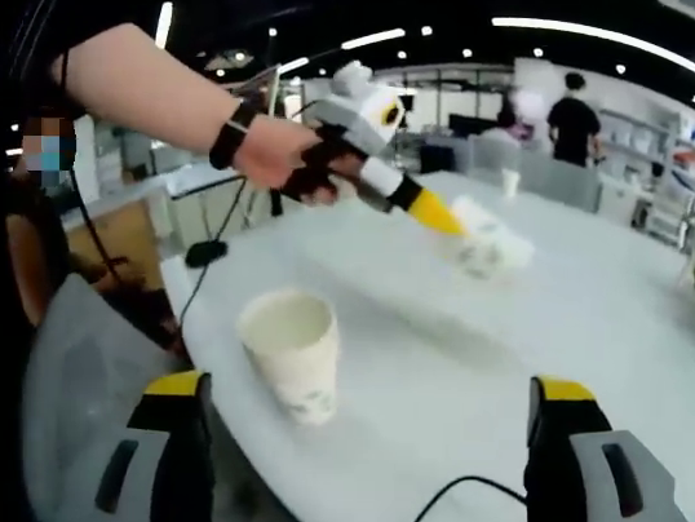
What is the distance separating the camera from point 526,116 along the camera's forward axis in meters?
2.112

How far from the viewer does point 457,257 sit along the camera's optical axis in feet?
0.746

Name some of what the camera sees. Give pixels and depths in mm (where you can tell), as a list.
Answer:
- black cable (468,478)
- held cup (494,251): 206 mm

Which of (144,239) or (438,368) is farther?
(144,239)

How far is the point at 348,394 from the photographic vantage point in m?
0.249

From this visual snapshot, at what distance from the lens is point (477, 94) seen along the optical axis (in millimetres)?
4169

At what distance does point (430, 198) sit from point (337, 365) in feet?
0.647

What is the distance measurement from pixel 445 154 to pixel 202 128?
168.74 inches

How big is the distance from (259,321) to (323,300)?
0.055m

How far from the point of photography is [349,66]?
0.701 ft

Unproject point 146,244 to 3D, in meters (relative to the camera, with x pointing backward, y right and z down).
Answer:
(-1.536, -1.408, -0.106)

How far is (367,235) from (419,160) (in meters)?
4.589

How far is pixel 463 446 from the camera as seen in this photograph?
184mm

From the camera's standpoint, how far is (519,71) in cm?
320.3

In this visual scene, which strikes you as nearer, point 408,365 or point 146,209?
point 408,365

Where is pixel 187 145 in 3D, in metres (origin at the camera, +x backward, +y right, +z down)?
(-0.214, -0.155, -0.109)

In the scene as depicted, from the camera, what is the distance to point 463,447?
0.601ft

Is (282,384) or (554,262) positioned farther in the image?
(554,262)
